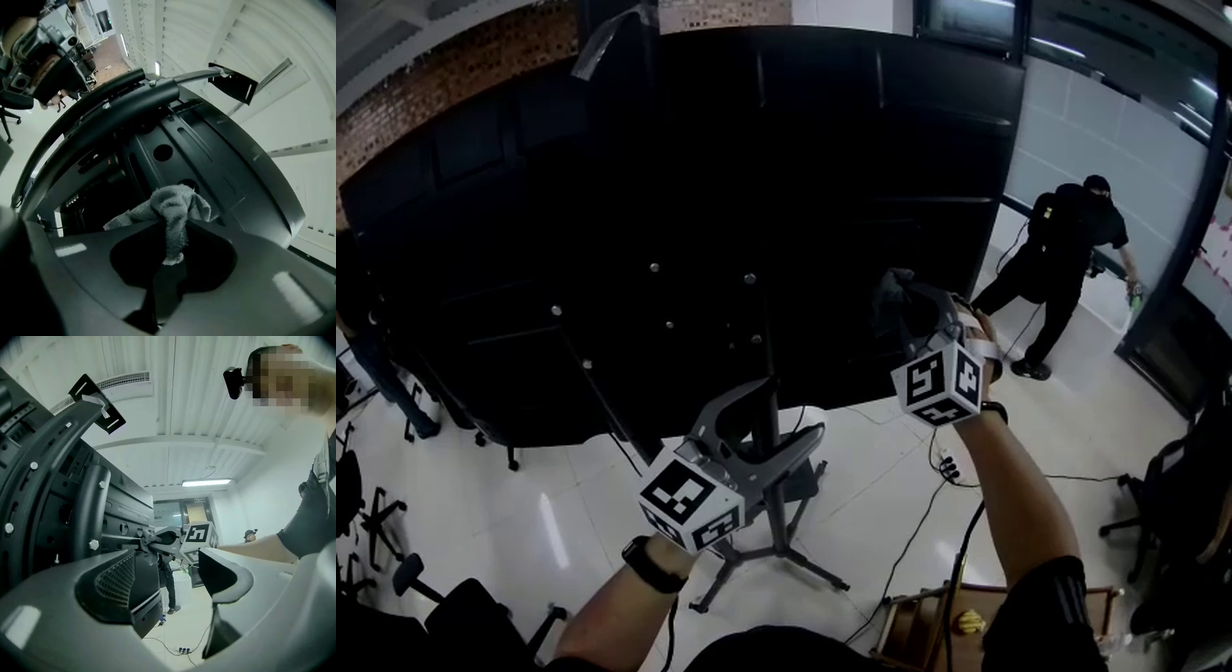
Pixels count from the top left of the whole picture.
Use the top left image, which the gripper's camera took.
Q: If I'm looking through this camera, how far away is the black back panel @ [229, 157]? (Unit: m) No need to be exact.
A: 0.21 meters
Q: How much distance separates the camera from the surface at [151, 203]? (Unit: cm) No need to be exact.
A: 11 centimeters
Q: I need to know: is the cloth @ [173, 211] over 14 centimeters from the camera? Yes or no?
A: no
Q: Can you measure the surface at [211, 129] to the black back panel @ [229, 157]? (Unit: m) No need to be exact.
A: 0.10 meters
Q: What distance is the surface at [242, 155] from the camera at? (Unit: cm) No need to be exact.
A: 21 centimeters
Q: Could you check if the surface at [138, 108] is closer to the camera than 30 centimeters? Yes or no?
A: yes
